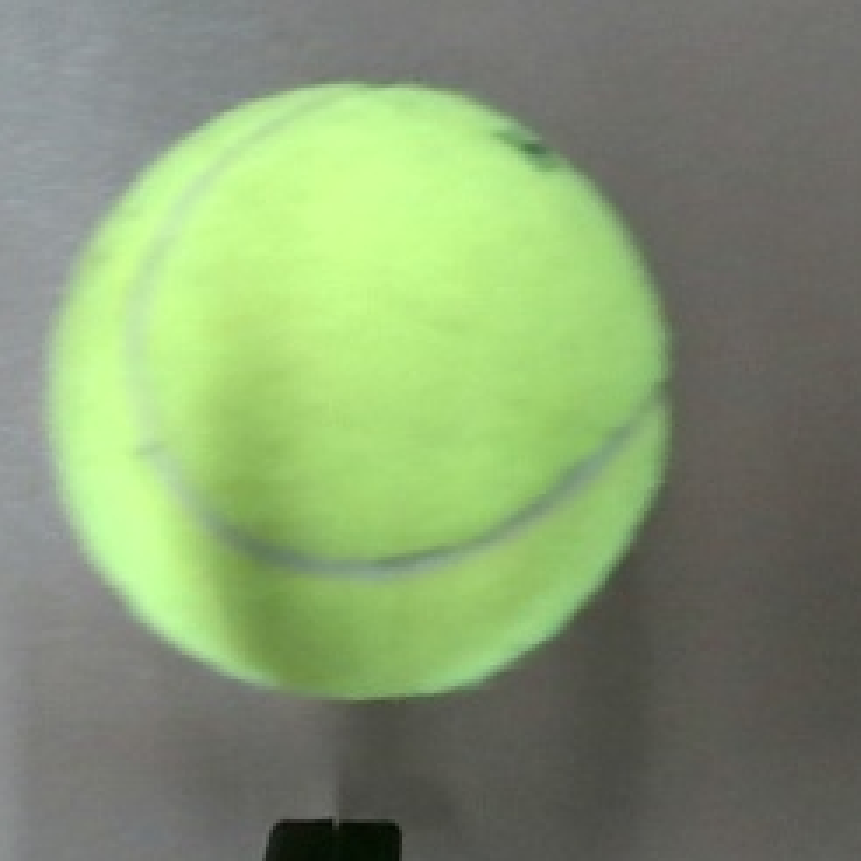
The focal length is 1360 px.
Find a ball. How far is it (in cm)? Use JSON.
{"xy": [365, 390], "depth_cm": 12.3}
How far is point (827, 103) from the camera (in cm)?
17.5
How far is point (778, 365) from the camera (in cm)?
17.7
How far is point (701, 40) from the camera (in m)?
0.174
